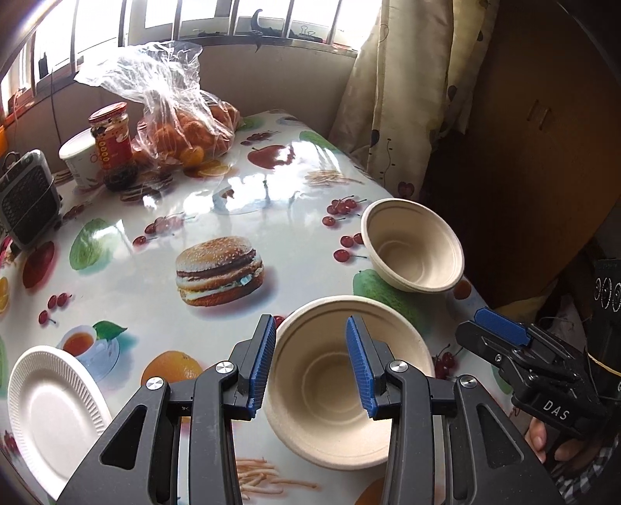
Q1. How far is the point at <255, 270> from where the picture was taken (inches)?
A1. Roughly 9.6 inches.

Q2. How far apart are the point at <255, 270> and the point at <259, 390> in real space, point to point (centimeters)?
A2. Roughly 17.6 centimeters.

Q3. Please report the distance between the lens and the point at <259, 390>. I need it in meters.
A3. Roughly 0.076 meters.

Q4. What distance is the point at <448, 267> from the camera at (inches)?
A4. Roughly 9.6 inches.

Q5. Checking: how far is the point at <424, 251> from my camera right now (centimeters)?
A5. Roughly 28.4 centimeters.

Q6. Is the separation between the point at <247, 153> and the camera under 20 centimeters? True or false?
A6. False.

